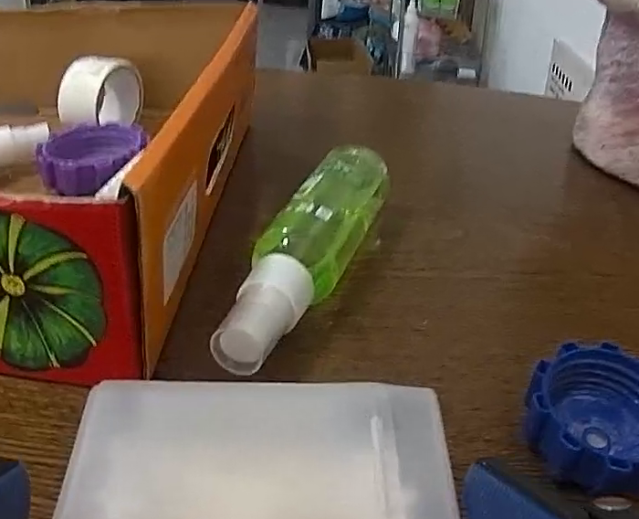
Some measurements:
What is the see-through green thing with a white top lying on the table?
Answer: A small spray bottle
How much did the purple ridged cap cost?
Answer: The photo can't tell us that.
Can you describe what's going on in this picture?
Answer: A small bottle of green liquid lies on a dark brown table between a colourful cardboard box holding a purple cap and a white roll, a frosted plastic object in front, and a blue ridged cap, with cluttered shelves in the background.
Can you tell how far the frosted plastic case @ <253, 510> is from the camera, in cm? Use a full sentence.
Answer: Seen from the camera, the frosted plastic case @ <253, 510> lies at a depth of 12.7 cm.
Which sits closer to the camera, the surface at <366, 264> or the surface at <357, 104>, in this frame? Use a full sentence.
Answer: Between the surface at <366, 264> and the surface at <357, 104>, the one more in the foreground is the surface at <366, 264>.
